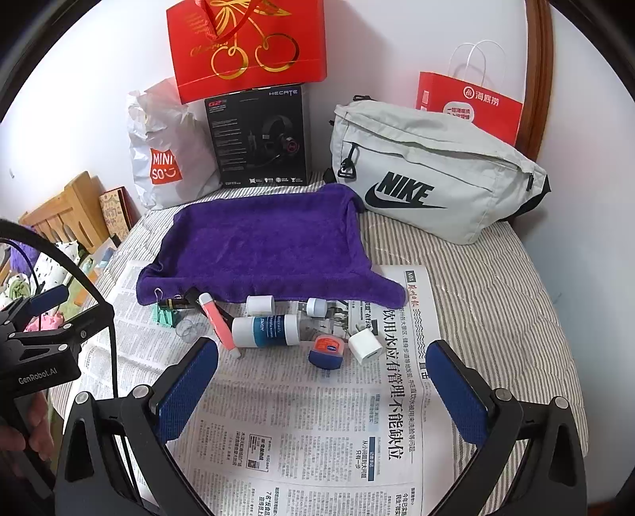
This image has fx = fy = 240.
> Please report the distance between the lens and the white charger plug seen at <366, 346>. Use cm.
It's roughly 24.7 centimetres from the lens.
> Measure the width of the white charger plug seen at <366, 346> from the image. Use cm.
It measures about 3.5 centimetres.
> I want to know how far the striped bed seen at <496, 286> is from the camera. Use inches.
I'd estimate 12.7 inches.
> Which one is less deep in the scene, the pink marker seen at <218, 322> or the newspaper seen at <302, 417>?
Pretty sure it's the newspaper.
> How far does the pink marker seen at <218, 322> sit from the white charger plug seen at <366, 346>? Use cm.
Just about 17.2 centimetres.
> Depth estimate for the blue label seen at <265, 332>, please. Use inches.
Somewhere near 10.0 inches.
